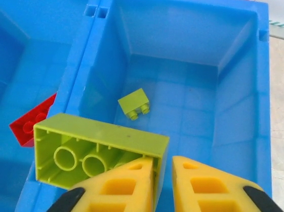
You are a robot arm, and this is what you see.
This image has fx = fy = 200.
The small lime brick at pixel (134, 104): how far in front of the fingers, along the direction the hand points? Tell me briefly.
Estimated 13.1 centimetres.
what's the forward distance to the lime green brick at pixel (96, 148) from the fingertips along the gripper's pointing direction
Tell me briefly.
Roughly 0.6 centimetres ahead of the tips.
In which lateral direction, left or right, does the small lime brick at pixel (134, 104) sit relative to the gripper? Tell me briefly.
Hmm, left.
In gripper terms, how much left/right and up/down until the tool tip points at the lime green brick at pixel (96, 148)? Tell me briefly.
About 3.2 centimetres to the left and 0.5 centimetres up.
